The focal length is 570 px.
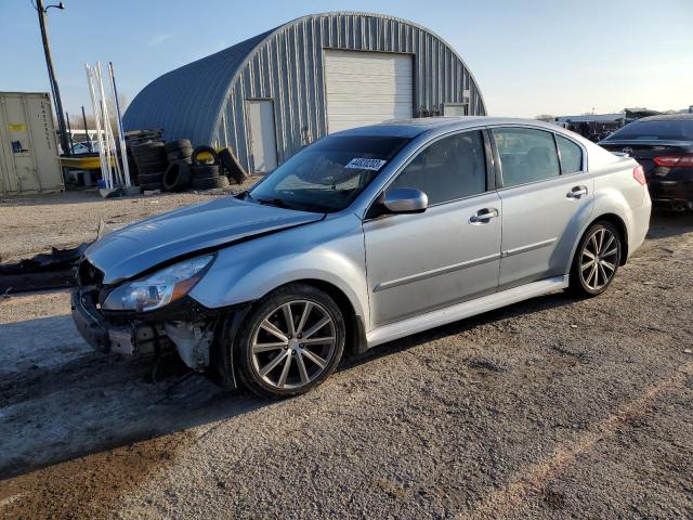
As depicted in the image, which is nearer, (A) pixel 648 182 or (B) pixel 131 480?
(B) pixel 131 480

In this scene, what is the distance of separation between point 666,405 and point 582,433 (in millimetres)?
668

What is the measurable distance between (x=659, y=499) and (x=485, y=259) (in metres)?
2.09

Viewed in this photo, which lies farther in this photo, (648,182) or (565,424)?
(648,182)

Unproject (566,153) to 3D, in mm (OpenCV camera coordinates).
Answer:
(1943, -940, 5016)

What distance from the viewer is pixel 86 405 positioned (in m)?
3.56

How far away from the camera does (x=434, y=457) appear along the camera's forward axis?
289 centimetres

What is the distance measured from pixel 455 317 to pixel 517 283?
2.42 feet

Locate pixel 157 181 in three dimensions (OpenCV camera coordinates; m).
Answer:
(-5.57, -2.32, 16.78)

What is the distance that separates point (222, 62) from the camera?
842 inches

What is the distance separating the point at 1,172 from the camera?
17.2 m

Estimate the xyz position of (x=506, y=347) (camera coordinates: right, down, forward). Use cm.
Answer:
(120, 65, 427)

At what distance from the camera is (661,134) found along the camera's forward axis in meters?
8.79

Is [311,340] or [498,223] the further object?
[498,223]

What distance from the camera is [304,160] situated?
4.73 meters

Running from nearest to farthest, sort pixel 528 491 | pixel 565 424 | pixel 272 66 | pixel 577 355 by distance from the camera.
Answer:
pixel 528 491
pixel 565 424
pixel 577 355
pixel 272 66

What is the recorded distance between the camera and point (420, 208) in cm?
370

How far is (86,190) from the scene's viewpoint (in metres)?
18.3

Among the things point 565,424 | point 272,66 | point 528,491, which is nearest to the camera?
point 528,491

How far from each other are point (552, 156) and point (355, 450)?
10.5ft

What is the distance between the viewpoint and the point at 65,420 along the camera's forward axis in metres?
3.38

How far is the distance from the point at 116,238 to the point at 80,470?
1564 mm

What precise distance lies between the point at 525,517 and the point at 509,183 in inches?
107
